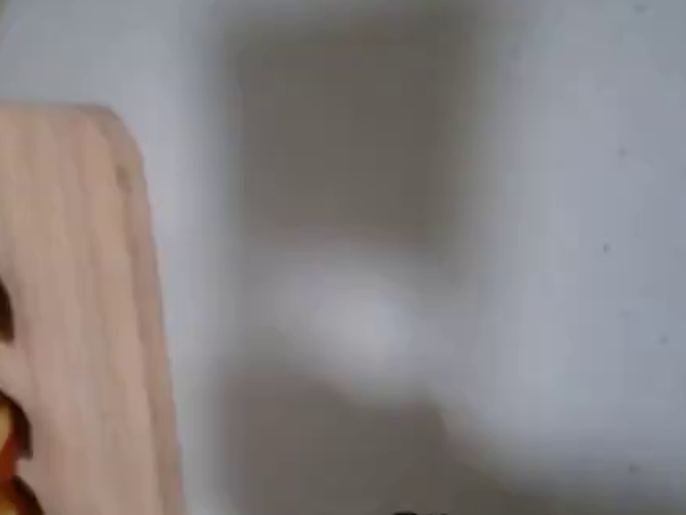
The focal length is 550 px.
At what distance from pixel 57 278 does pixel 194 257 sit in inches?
1.72

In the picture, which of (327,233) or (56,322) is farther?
(56,322)

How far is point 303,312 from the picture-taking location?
9.4 centimetres

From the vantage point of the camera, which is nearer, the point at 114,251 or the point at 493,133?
the point at 493,133

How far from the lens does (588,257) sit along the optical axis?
7.3 centimetres

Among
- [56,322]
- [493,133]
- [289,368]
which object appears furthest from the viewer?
[56,322]

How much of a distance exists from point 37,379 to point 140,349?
0.047m

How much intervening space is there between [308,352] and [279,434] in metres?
0.021

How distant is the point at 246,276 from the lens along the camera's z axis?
3.84 inches

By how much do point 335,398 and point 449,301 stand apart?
0.093ft

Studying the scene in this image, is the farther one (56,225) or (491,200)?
(56,225)

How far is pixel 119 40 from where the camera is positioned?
0.097m

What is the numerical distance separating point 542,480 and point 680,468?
0.055ft

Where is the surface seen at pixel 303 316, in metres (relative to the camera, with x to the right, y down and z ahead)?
(-0.007, 0.010, 0.094)

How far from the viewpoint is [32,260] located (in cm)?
12.5

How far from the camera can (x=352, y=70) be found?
80mm

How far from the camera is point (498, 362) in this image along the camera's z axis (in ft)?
0.266

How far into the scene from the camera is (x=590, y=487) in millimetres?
80

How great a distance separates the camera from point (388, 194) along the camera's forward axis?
8.2cm

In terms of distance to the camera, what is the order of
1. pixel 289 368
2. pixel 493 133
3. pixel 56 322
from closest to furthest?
1. pixel 493 133
2. pixel 289 368
3. pixel 56 322

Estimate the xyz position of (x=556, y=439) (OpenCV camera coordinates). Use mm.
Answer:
(29, 26, 80)

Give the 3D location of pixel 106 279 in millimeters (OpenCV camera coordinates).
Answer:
(-51, 5, 114)

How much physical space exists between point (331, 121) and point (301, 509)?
75 mm
